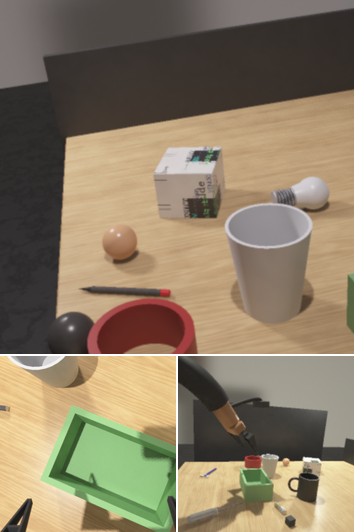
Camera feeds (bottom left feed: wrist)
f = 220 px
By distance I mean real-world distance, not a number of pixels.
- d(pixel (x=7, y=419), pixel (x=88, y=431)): 123 millimeters
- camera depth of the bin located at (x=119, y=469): 302 millimeters
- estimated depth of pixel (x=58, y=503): 312 millimeters
